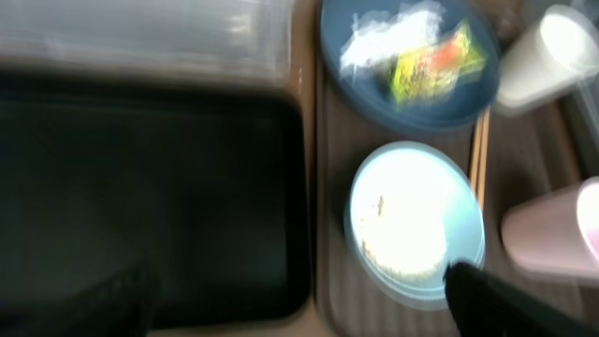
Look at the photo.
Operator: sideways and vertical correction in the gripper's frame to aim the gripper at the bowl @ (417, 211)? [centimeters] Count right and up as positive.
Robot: (11, -9)
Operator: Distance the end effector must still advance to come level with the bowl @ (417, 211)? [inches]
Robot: 7
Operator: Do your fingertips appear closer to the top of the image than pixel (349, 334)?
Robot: yes
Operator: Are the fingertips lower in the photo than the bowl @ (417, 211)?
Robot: yes
